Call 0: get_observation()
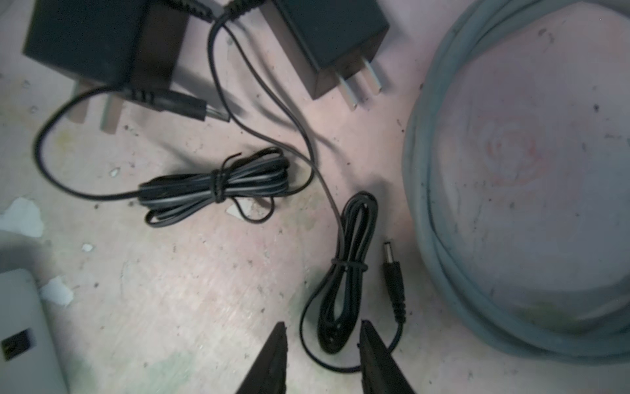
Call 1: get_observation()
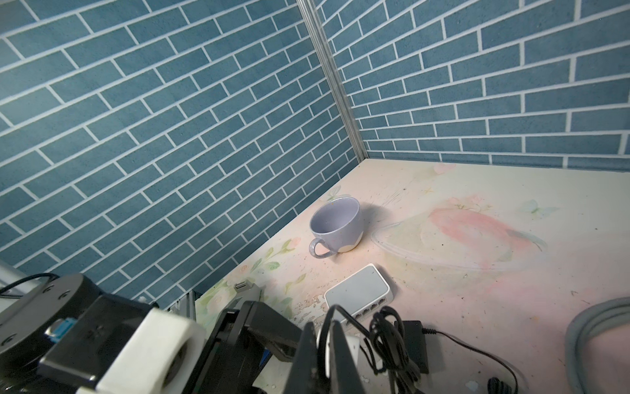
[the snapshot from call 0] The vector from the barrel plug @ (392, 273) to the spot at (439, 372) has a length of 2.4 in.
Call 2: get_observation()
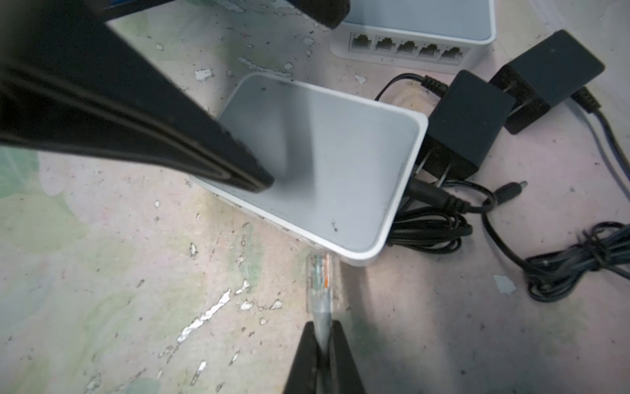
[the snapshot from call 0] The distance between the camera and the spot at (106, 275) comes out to 4.2 in.
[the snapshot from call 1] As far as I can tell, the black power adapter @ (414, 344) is 10.8 in from the camera.
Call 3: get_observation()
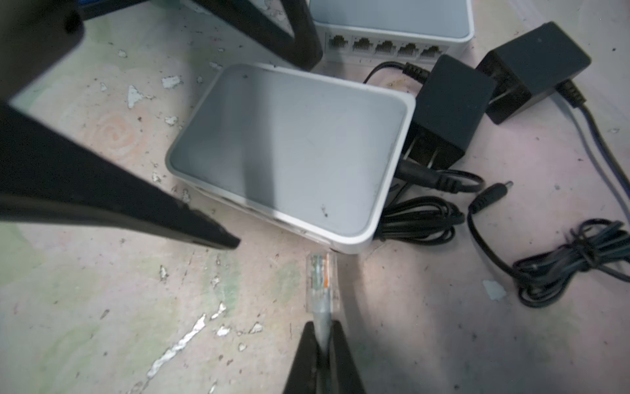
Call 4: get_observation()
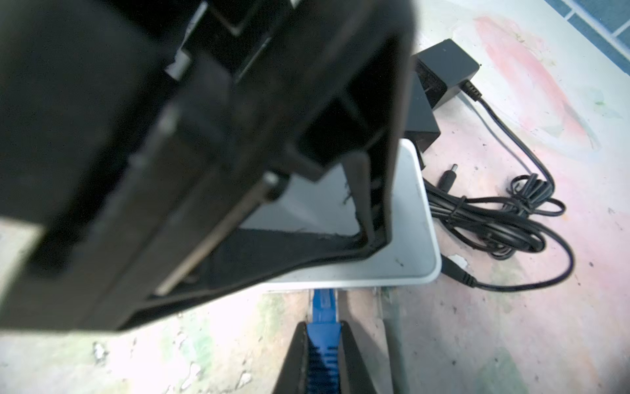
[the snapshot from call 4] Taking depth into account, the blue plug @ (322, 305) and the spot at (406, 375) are 2.1 in apart.
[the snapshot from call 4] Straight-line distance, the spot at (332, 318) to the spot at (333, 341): 0.3 in.
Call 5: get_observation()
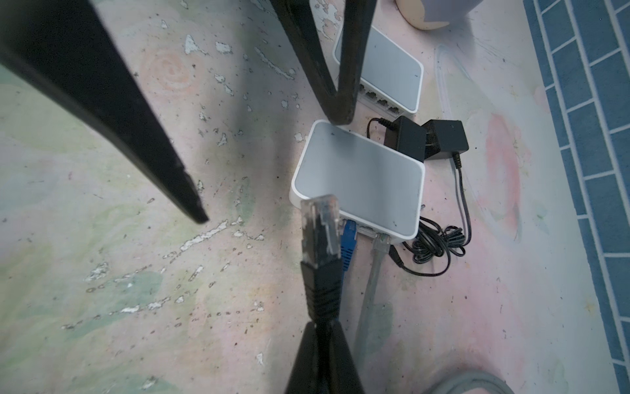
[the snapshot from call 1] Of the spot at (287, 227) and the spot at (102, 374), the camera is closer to the spot at (102, 374).
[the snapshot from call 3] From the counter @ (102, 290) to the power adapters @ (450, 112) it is 7.7 in.
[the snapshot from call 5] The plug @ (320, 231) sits 2.8 in from the camera.
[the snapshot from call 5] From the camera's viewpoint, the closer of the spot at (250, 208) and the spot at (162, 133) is the spot at (162, 133).
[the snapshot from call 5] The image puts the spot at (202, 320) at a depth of 5.7 in.
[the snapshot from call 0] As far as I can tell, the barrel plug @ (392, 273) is 4.3 in from the camera.
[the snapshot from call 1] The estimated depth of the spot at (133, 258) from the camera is 23.1 in.
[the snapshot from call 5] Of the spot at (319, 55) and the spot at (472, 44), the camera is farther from the spot at (472, 44).
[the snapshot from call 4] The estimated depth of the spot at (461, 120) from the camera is 7.2 in.
